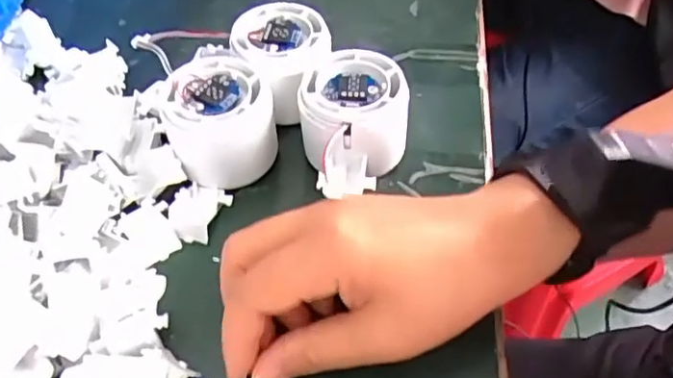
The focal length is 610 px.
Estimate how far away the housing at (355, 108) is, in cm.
33.5
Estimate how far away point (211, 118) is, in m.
0.311
